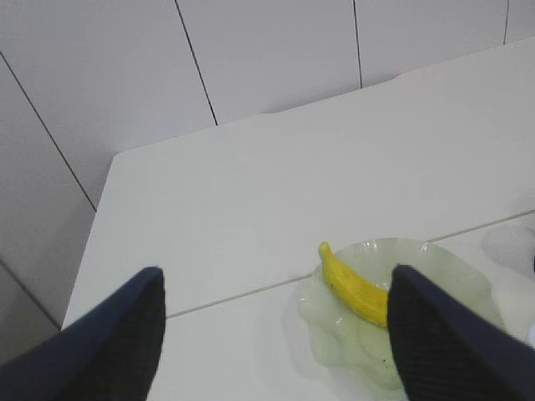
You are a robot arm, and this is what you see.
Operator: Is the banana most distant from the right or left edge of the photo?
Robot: left
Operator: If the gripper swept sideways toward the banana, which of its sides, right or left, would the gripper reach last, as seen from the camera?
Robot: right
